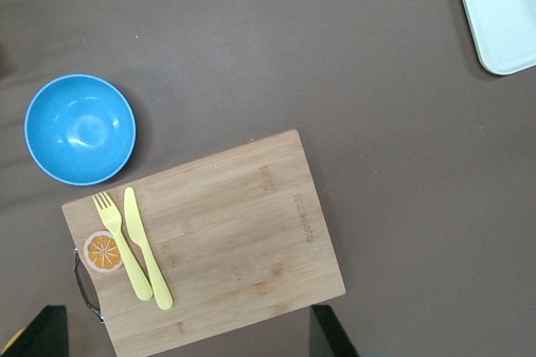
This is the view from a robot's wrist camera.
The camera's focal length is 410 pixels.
1. Would swinging the camera right bring the orange near (102, 254) closer to the middle of the image?
No
2. Gust hitting the orange near (102, 254) on its outward-facing side: would it move left or right in the photo?
Right
